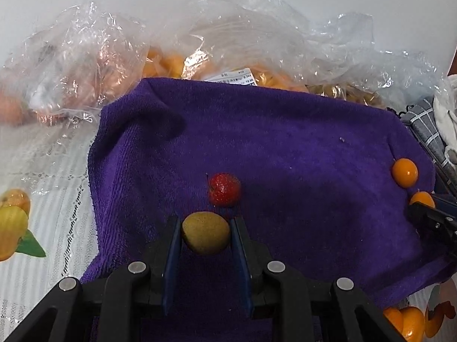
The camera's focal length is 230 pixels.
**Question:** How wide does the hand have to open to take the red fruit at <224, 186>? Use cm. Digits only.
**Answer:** 2.1

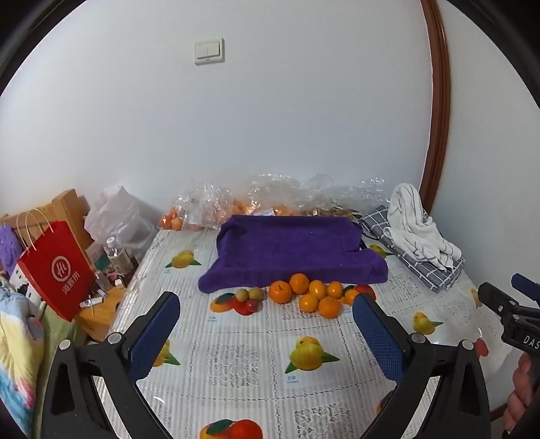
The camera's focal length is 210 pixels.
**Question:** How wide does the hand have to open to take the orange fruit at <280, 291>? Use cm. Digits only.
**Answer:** 4.1

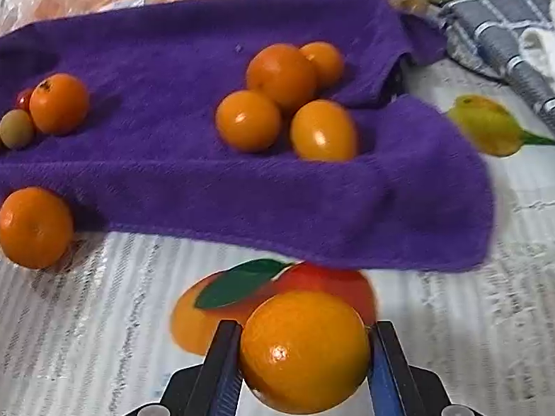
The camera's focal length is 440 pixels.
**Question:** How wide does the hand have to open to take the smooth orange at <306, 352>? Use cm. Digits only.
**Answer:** 3.3

